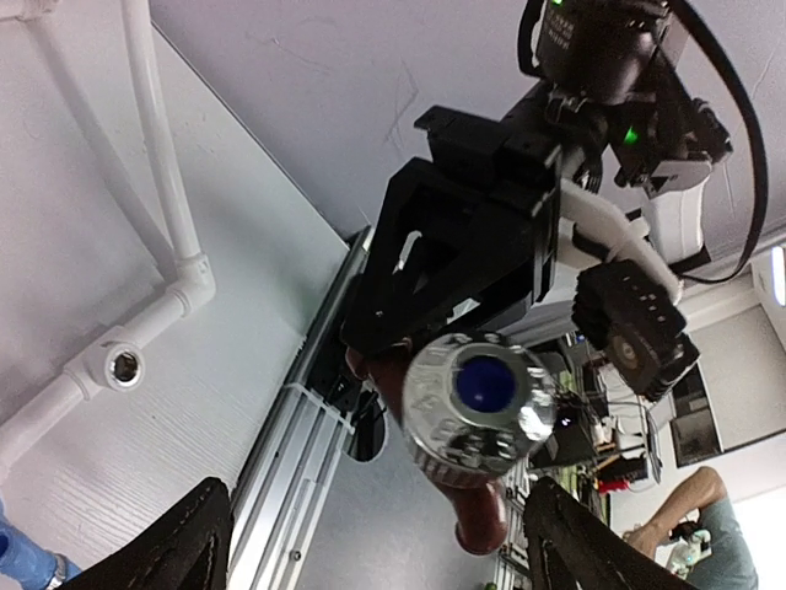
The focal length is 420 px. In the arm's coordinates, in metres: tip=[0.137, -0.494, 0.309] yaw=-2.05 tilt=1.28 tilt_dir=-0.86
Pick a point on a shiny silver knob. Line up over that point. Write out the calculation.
Shiny silver knob: pixel (479, 393)
Going straight down, the gripper lands at: (94, 501)
Offset right in the picture ≈ 0.001 m
Offset up in the picture ≈ 0.021 m
Picture right, in the arm's axes = (cos(yaw), sin(yaw)) = (cos(-2.05), sin(-2.05)) = (-0.461, -0.887)
Picture up, in the arm's axes = (-sin(yaw), cos(yaw)) = (0.887, -0.461)
Move = offset right × picture right + offset up × picture up = 0.001 × (-0.461, -0.887) + 0.021 × (0.887, -0.461) = (0.018, -0.011) m
New position = tip + move = (0.137, -0.494) + (0.018, -0.011) = (0.155, -0.505) m
Distance to move = √(0.018² + (-0.011)²) = 0.021 m
Lined up to begin with (within 0.02 m)? 0.021 ≥ 0.02, so no
